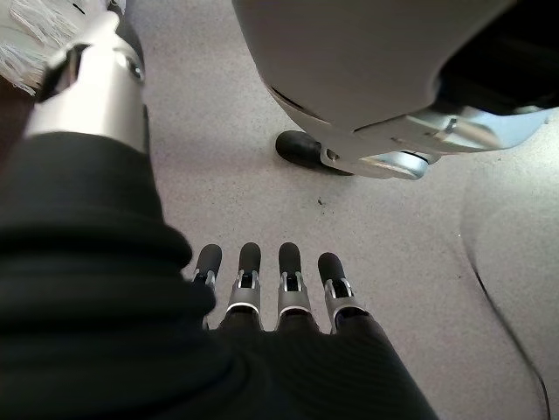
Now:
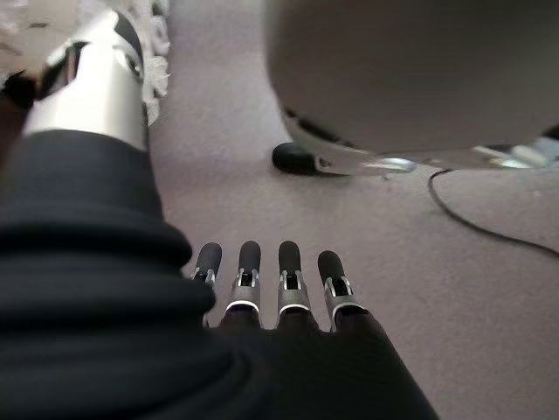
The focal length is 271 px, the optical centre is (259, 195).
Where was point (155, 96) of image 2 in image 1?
hidden
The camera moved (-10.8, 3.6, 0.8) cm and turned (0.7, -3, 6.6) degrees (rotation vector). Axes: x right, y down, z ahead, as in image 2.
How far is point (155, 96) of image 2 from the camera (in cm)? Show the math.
Match in image 1: hidden, so can't triangulate
Depth by eye ≈ 57.8 cm
